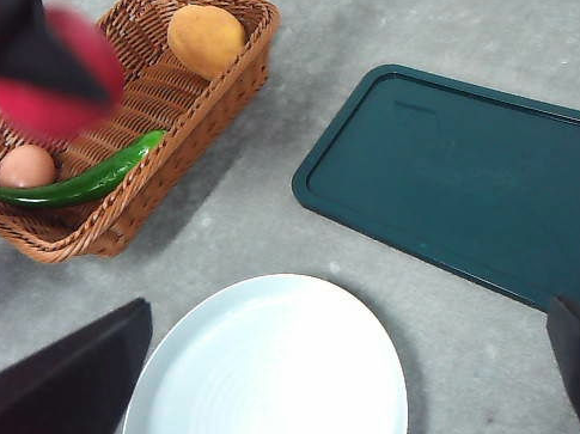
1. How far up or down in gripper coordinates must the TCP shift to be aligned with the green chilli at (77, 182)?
down 9.2 cm
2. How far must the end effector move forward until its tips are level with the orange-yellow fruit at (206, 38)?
39.5 cm
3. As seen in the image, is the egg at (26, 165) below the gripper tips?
no
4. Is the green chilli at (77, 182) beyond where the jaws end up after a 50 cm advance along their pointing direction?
no
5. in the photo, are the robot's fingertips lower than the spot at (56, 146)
yes
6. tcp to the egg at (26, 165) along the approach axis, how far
34.2 cm
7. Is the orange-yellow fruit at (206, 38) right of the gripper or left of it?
left
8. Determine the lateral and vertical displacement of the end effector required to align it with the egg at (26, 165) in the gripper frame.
left 28.0 cm, down 8.3 cm
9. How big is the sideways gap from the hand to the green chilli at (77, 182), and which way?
left 23.1 cm
